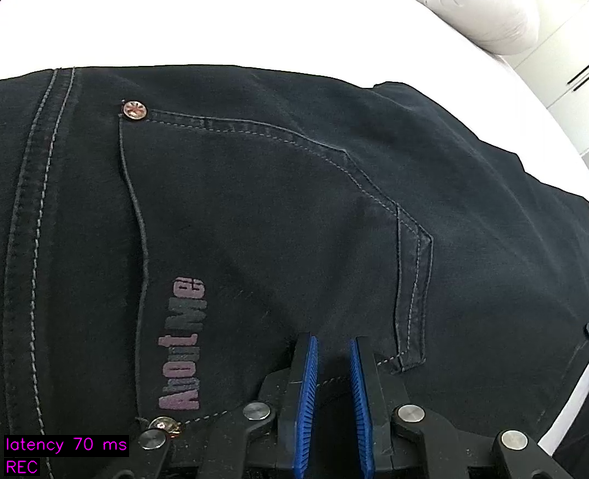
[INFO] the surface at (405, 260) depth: 0.162 metres
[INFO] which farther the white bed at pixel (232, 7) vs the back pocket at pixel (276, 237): the white bed
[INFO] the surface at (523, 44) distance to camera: 1.015 metres
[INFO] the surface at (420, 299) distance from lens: 0.159 metres
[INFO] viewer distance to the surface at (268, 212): 0.143 metres
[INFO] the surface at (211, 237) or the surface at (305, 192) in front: the surface at (211, 237)
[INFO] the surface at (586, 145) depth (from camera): 1.720 metres
